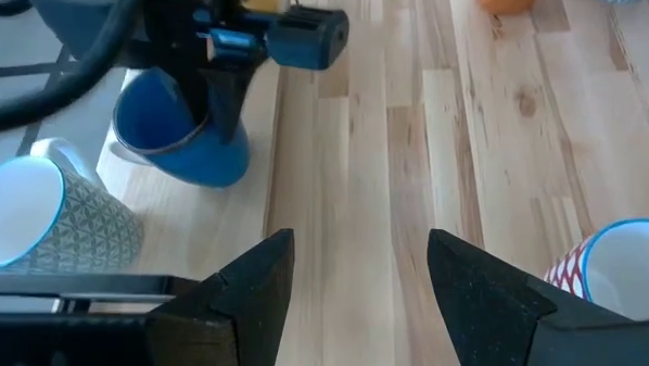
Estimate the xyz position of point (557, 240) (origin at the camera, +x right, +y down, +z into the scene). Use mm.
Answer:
(218, 54, 319)

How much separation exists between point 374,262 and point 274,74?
0.766ft

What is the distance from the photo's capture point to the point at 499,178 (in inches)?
13.86

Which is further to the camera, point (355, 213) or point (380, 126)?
point (380, 126)

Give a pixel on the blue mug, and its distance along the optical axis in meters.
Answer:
(186, 138), 0.257 meters

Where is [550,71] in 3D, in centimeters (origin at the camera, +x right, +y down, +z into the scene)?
(25.8, -12.7, 39.0)

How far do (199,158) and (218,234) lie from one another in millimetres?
89

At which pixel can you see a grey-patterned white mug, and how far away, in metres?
(50, 221), 0.246 metres

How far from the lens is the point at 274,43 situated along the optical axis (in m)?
0.19

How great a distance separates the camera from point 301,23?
0.18 m

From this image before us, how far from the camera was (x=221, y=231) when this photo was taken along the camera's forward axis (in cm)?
33.4

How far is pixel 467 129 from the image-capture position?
0.38m

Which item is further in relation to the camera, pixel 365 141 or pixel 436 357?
pixel 365 141

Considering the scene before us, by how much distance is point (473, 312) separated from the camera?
7.9 cm

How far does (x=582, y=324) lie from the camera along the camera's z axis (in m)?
0.05

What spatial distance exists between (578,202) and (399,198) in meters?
0.17

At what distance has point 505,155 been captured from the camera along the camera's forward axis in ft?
1.18

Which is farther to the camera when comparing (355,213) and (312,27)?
(355,213)

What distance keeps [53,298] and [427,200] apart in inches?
11.99
